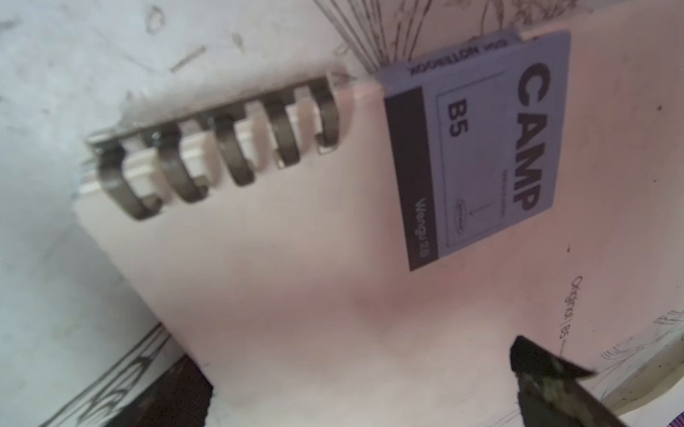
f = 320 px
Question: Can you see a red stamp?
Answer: No

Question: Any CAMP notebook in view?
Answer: Yes

